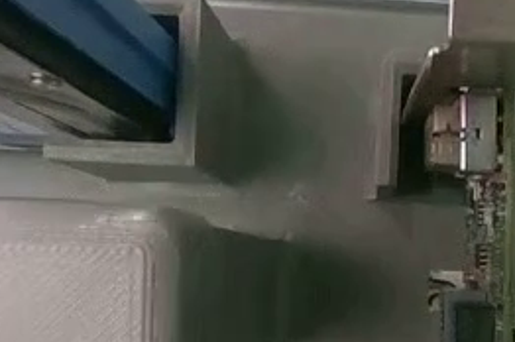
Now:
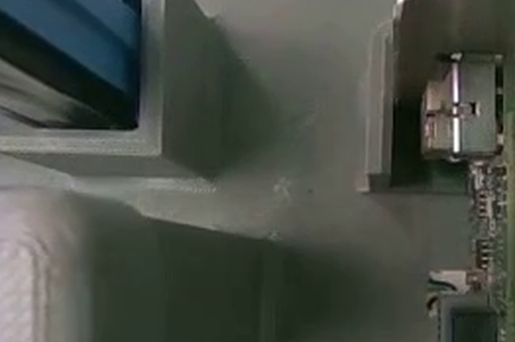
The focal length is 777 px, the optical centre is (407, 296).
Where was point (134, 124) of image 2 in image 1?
[170, 137]
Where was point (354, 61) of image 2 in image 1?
[364, 79]
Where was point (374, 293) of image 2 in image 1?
[379, 290]
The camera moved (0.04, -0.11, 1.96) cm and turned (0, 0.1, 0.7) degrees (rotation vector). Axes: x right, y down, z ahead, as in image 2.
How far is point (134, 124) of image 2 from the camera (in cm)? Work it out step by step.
In image 1: (170, 137)
Lens distortion: small
Corrected for the turn = (170, 137) rotated by (0, -0.1, -0.7) degrees = (167, 140)
Parallax in x = 167 − 134 = 33 px
Pixels from centre = 167 − 407 = -240 px
Depth = (focal length × move right − pixels from centre × move ahead) / parallax = (777 × 0.04 − (-240) × 1.96) / 33 = (31.08 − (-470.4)) / 33 = 501.48 / 33 = 15.2 cm
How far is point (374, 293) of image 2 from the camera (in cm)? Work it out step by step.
In image 1: (379, 290)
Lens distortion: small
Corrected for the turn = (379, 290) rotated by (0, -0.1, -0.7) degrees = (378, 290)
Parallax in x = 378 − 374 = 4 px, too small to triangulate
Estimated depth ≈ 19.2 cm
